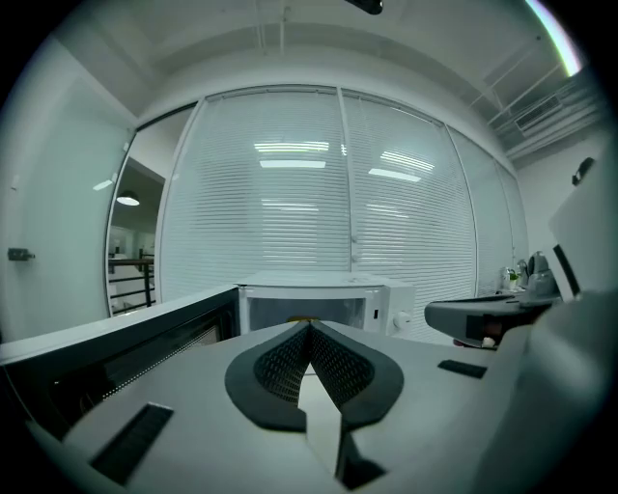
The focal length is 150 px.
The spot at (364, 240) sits 28.0 inches from the camera.
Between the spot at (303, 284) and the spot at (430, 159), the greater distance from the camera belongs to the spot at (430, 159).
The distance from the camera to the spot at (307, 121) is 30.2 inches.
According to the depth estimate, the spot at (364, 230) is 28.1 inches from the camera.
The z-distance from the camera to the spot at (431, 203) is 29.9 inches.
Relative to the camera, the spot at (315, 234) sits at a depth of 28.0 inches.
